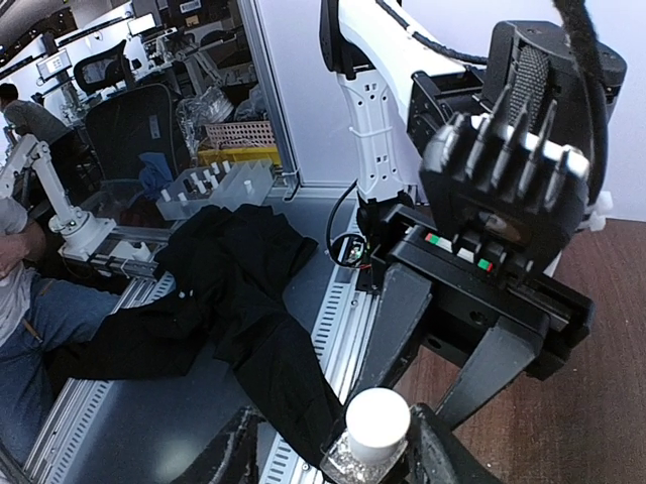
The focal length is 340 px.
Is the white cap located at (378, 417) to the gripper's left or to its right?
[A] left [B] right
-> [B] right
